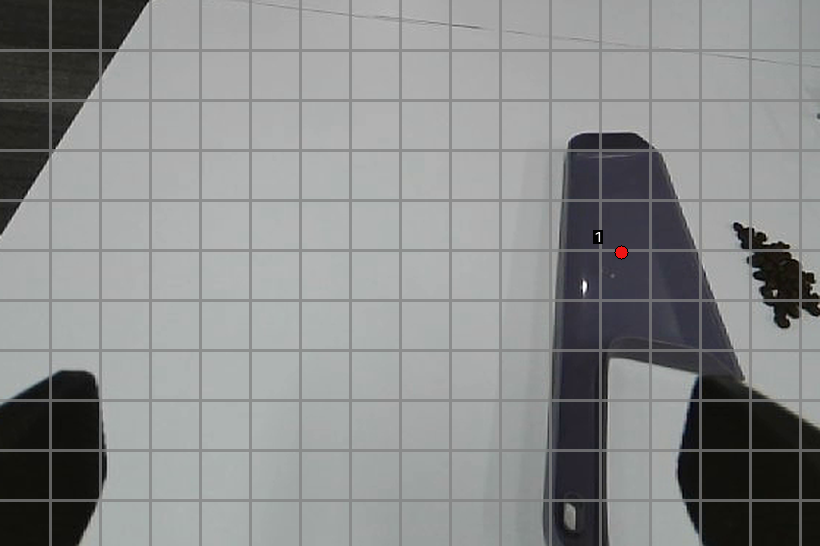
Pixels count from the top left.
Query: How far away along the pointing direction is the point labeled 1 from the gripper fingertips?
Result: 35.3 centimetres
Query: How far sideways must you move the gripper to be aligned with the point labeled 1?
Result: 15.7 centimetres right
